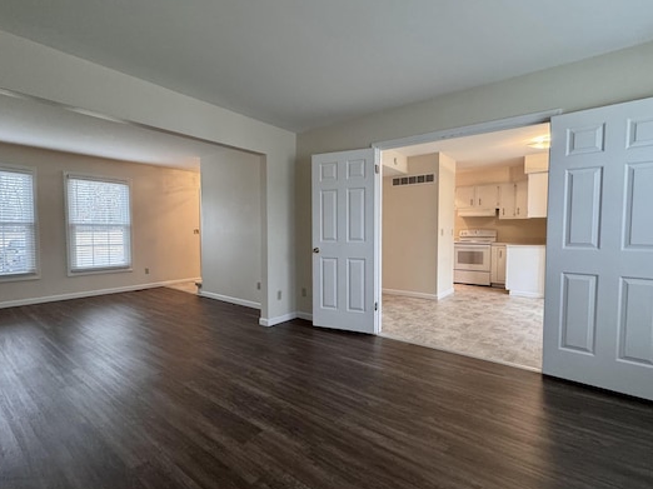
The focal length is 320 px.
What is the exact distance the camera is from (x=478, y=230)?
7.63 metres

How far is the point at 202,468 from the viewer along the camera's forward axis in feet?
5.44

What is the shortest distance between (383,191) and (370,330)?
3294 millimetres

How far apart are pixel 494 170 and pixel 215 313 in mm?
6568

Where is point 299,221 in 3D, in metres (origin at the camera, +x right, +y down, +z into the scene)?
(-0.39, -0.32, 4.59)

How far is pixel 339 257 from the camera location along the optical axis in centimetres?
399

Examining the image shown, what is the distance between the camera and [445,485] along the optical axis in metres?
1.55

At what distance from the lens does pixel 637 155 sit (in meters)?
2.31

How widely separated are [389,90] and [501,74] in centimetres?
96

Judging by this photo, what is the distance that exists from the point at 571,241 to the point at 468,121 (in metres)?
1.41

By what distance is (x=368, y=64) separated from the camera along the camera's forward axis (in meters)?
2.65

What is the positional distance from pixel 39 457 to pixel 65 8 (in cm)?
262

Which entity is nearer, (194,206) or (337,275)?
(337,275)

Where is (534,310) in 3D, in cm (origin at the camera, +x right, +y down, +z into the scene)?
(317, 101, 492)

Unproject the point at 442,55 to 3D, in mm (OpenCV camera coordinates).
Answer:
(901, -1476, 2521)

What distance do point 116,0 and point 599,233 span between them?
143 inches

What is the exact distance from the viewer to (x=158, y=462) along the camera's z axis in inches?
66.9

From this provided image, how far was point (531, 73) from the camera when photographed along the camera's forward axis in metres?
2.79

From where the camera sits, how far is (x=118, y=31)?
7.13ft

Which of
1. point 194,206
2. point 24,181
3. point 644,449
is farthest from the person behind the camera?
point 194,206

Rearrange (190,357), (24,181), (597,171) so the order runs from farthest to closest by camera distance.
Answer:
(24,181), (190,357), (597,171)

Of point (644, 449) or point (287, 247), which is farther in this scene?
point (287, 247)

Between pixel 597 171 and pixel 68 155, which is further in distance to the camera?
pixel 68 155
